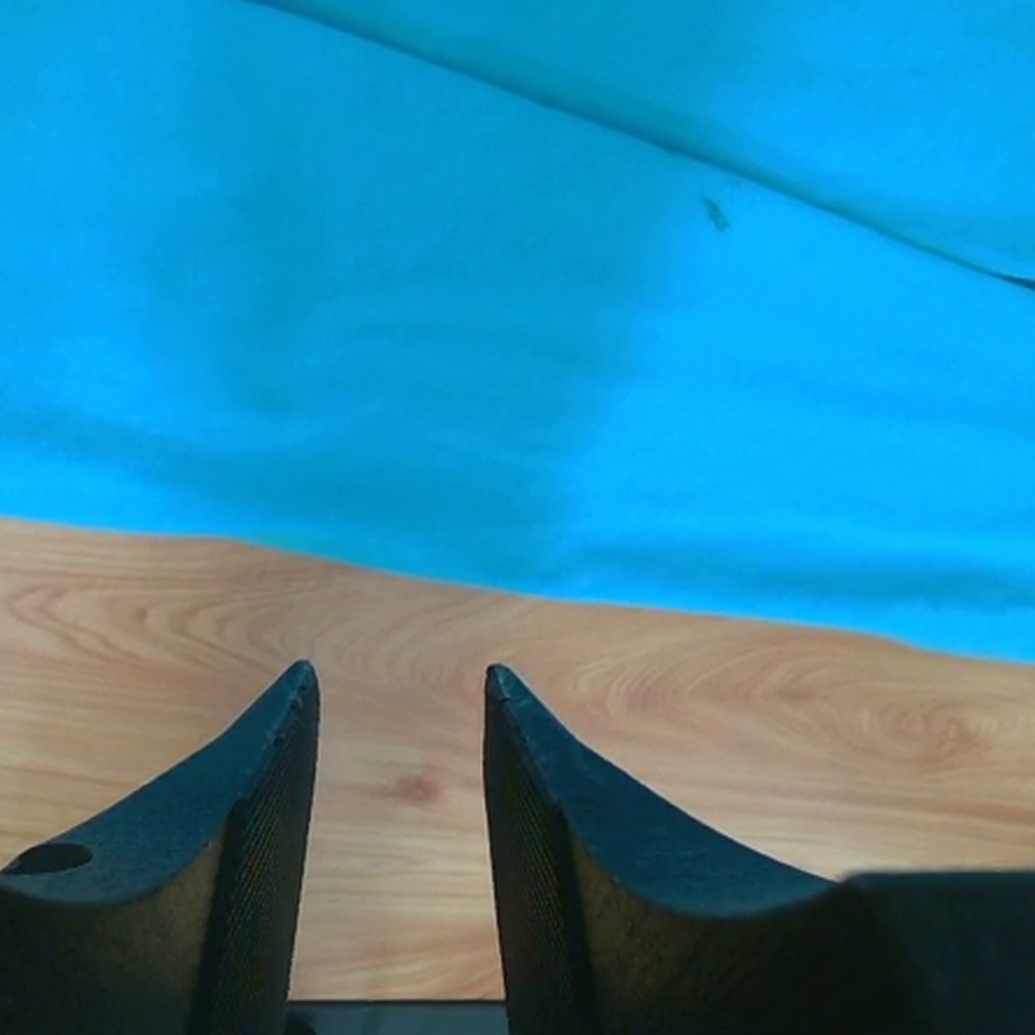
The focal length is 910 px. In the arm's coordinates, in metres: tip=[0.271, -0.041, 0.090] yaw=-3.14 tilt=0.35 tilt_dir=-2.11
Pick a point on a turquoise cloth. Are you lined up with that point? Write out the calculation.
Turquoise cloth: pixel (718, 307)
Spot straight below the gripper: (339, 477)
Offset right in the picture: about 0.088 m
Offset up in the picture: about 0.037 m
Picture right, in the arm's axes = (cos(yaw), sin(yaw)) = (cos(-3.14), sin(-3.14)) = (-1.000, -0.002)
Picture up, in the arm's axes = (-sin(yaw), cos(yaw)) = (0.002, -1.000)
Move = offset right * picture right + offset up * picture up = 0.088 * (-1.000, -0.002) + 0.037 * (0.002, -1.000) = (-0.088, -0.037) m
New position = tip + move = (0.271, -0.041) + (-0.088, -0.037) = (0.183, -0.078) m
Distance to move = sqrt((-0.088)^2 + (-0.037)^2) = 0.095 m
Lined up (within 0.02 m)? 0.095 >= 0.02, so no
